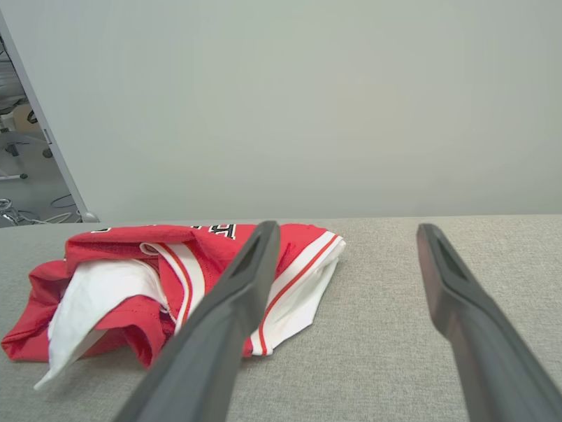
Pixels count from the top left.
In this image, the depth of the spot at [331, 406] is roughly two hundred twenty-three millimetres.
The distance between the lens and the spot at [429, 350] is two hundred forty-three millimetres.
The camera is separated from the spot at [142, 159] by seven hundred eighty-nine millimetres.
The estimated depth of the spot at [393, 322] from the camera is two hundred seventy-three millimetres.
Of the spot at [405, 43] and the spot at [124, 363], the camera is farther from the spot at [405, 43].
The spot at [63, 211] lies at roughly one thousand six hundred eighty-nine millimetres from the camera.
